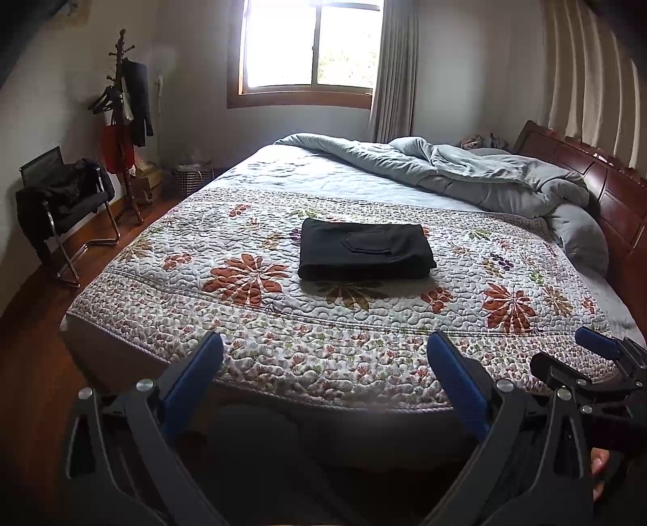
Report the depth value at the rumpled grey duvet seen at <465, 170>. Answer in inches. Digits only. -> 40.2
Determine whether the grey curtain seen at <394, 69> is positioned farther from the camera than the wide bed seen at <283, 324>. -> Yes
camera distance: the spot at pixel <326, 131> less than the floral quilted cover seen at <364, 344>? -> No
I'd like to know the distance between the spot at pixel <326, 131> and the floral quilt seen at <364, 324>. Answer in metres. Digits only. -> 2.099
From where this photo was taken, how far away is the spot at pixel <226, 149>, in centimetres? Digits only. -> 222.2
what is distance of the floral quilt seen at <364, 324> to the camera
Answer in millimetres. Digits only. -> 444
